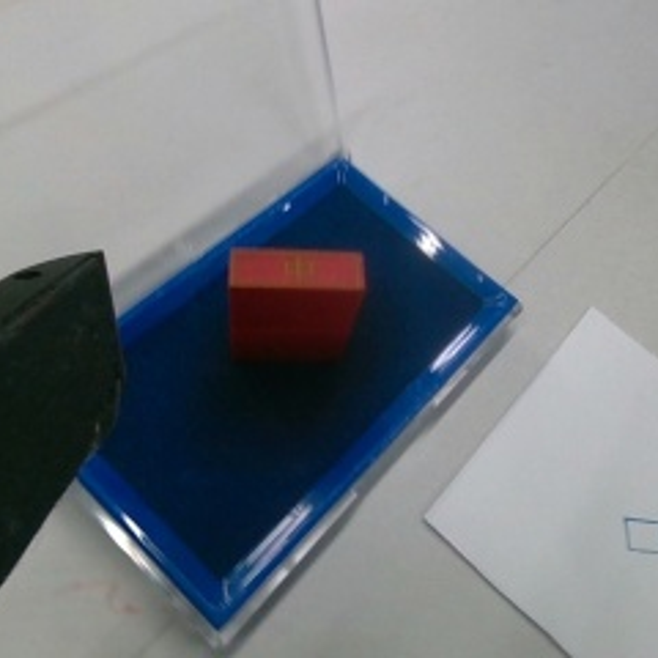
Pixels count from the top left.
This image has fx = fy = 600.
Do you know how wide the red block is? In centimetres, please. No need to be exact. Format: JSON Answer: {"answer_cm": 3}
Which of the two, the red block or the paper sheet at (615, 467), is further from the camera? Format: JSON Answer: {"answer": "paper sheet"}
Figure out whether the white worktop or the blue tray is nearer the camera. Format: JSON Answer: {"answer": "blue tray"}
